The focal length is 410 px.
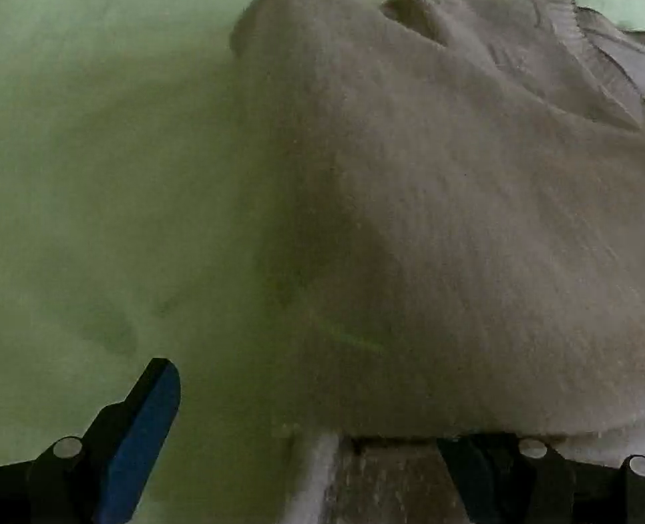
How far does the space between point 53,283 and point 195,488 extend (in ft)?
0.35

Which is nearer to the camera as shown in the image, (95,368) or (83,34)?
(95,368)

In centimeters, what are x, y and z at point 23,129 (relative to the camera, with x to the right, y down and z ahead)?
(-17.1, -7.7, 18.3)

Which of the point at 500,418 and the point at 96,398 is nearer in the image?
the point at 500,418

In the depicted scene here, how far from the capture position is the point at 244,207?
171 mm

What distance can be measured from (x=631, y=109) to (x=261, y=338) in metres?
0.24

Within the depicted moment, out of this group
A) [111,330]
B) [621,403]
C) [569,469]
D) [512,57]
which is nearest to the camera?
[569,469]

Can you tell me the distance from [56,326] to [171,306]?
2.19 inches

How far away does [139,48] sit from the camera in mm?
199

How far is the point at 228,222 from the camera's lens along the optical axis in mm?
169

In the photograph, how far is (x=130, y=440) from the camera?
0.08m

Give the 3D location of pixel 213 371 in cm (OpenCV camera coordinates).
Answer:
(-4.0, 4.1, 14.7)

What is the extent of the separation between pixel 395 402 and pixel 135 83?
7.90 inches

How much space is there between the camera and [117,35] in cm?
20.1

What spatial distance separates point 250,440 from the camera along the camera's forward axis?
13.8 cm

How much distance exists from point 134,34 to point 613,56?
30.7 centimetres

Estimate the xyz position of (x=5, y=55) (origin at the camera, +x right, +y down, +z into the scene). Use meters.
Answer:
(-0.222, -0.146, 0.200)

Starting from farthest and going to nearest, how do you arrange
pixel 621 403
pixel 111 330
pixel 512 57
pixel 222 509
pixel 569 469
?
pixel 512 57, pixel 111 330, pixel 222 509, pixel 621 403, pixel 569 469

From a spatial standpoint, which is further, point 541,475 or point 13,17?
point 13,17

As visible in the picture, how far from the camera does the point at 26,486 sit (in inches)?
2.32

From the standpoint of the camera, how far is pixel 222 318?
15.5cm

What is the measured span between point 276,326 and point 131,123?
12.7 centimetres

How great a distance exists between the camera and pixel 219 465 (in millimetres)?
134
